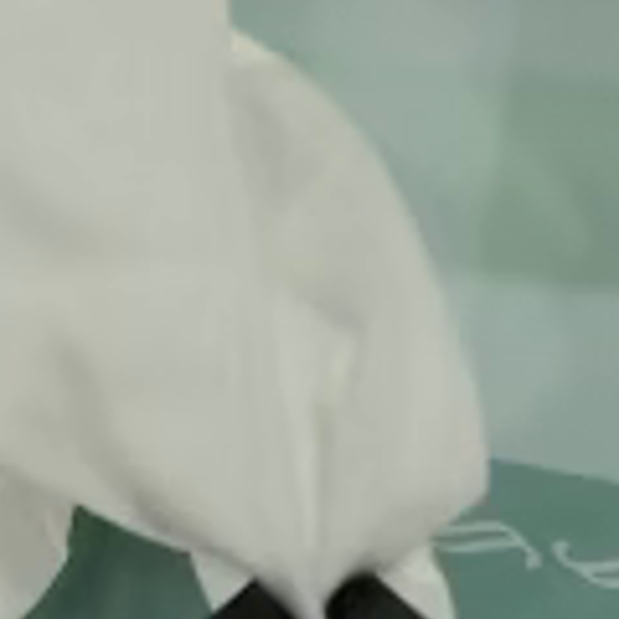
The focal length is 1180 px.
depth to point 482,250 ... 0.25 metres.
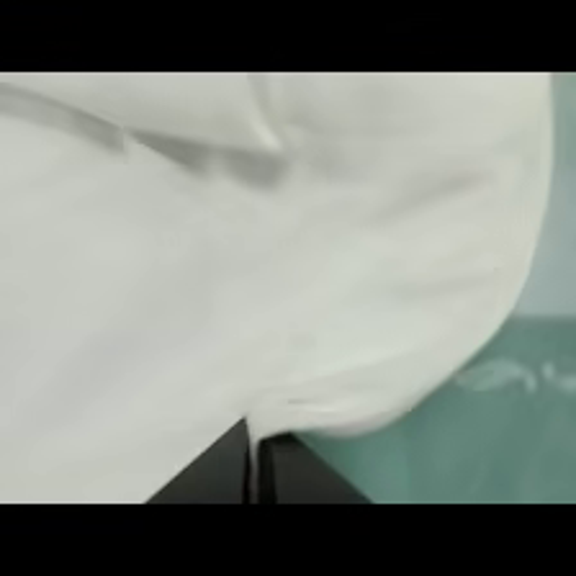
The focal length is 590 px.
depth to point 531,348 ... 0.21 metres.
